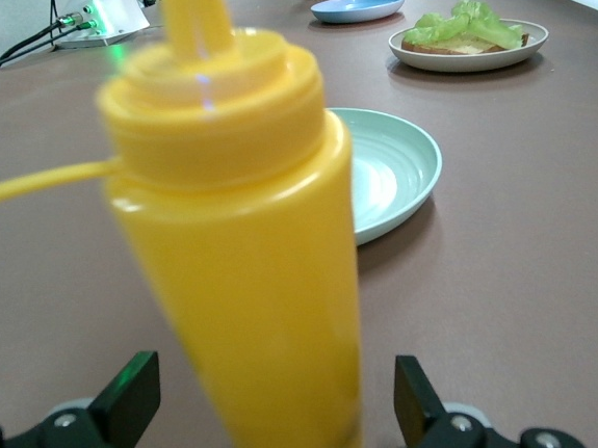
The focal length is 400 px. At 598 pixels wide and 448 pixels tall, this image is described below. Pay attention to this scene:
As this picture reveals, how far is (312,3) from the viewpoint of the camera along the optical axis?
104.9cm

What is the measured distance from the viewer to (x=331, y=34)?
2.409 feet

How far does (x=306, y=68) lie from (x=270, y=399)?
73 millimetres

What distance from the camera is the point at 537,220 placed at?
9.80 inches

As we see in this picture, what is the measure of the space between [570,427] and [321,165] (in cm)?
16.0

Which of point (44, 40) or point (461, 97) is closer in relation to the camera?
point (461, 97)

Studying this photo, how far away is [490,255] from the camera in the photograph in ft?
0.76

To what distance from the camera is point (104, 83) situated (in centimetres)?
66.1

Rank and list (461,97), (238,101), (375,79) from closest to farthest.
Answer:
(238,101)
(461,97)
(375,79)

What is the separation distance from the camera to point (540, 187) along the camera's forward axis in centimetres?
27.6

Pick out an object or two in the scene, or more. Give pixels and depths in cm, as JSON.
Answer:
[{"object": "bottle", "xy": [242, 246], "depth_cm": 6.3}, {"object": "mint-green plate", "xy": [393, 174], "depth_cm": 30.1}]

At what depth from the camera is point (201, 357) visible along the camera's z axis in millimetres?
86

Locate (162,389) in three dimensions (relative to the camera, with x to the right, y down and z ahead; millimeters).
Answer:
(-64, 78, 191)

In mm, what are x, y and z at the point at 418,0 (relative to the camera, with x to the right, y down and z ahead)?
(274, -512, 899)

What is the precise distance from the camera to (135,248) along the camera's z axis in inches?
2.77

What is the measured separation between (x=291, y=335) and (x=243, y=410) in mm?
30

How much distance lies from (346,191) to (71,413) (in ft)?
0.31

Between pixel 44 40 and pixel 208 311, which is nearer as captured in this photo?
pixel 208 311
